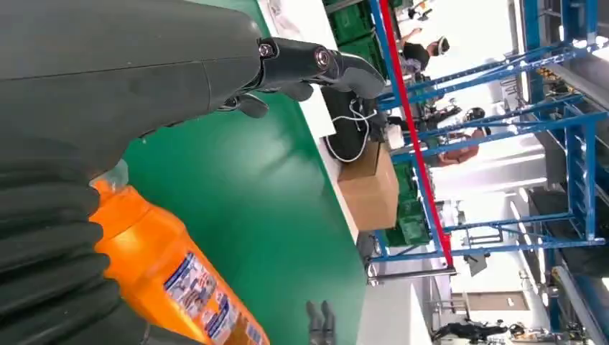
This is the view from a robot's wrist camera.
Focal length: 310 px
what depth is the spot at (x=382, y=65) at ~2.31 m.
